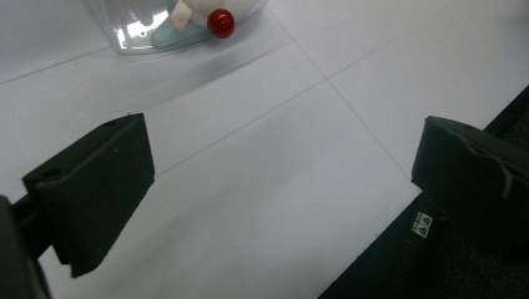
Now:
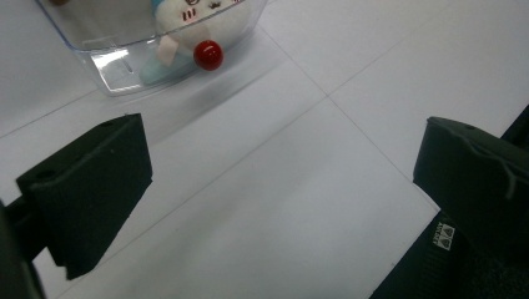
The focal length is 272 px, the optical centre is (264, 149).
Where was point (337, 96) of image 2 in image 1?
[336, 80]
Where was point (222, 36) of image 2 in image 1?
[234, 9]
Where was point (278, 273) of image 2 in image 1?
[269, 233]
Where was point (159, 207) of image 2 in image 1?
[160, 161]
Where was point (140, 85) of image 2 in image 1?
[151, 47]
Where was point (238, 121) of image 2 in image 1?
[242, 92]
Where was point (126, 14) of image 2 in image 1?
out of view
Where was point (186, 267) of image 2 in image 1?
[182, 218]
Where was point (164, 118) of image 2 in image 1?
[171, 81]
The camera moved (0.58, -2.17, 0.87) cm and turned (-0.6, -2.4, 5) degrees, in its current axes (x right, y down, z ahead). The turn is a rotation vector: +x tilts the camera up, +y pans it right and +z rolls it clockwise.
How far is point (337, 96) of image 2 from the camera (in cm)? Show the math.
In image 1: (336, 80)
Lens distortion: small
With the camera's turn undone = (336, 80) rotated by (0.6, 2.4, -5) degrees = (342, 70)
Disparity in y = 70 - 96 = -26 px
Pixels from centre = 70 - 149 = -79 px
Depth = (focal length · move down - pixels from centre · move ahead) / disparity = (272 · (-2.17) - (-79) · 0.87) / (-26) = (-590.24 - (-68.73)) / (-26) = -521.51 / (-26) = 20.1 cm
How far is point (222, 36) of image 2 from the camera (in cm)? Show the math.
In image 1: (234, 9)
Lens distortion: small
With the camera's turn undone = (234, 9) rotated by (0.6, 2.4, -5) degrees = (233, 9)
Disparity in y = 9 - 36 = -27 px
Pixels from centre = 9 - 149 = -140 px
Depth = (focal length · move down - pixels from centre · move ahead) / disparity = (272 · (-2.17) - (-140) · 0.87) / (-27) = (-590.24 - (-121.8)) / (-27) = -468.44 / (-27) = 17.3 cm
